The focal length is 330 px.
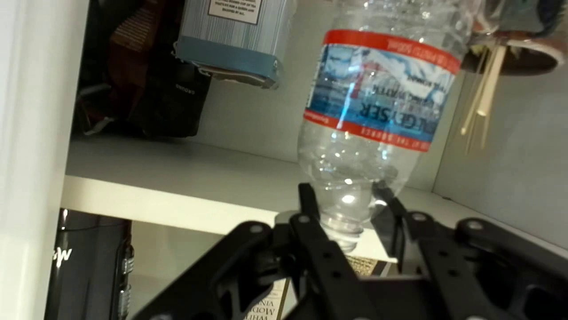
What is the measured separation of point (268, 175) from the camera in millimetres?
295

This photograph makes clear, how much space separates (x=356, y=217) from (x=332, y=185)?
0.062 feet

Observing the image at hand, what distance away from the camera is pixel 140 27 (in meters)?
0.322

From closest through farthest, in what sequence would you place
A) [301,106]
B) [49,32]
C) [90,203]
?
[49,32] < [90,203] < [301,106]

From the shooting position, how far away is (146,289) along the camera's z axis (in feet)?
1.432

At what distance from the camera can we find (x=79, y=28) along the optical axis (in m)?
0.133

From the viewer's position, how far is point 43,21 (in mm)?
121

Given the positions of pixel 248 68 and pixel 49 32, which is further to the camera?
pixel 248 68

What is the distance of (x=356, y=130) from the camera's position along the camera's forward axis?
0.137 meters

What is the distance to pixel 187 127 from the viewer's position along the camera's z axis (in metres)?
0.365

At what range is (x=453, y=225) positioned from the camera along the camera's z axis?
29.3cm

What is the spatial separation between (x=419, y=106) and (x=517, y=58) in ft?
0.568

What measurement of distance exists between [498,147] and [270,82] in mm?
268

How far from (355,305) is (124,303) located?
9.03 inches

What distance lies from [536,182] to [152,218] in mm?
341

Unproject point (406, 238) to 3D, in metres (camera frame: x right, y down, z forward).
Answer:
(0.044, 0.028, 0.118)

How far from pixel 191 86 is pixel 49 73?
0.235 metres

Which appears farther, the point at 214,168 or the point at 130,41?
the point at 130,41

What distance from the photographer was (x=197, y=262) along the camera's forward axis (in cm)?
10.1

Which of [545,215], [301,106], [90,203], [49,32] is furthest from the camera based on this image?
[301,106]

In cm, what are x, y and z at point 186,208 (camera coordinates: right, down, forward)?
(-5.5, 2.5, 18.1)

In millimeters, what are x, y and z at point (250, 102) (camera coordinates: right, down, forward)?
(-45, -76, 412)

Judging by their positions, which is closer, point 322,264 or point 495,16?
point 322,264
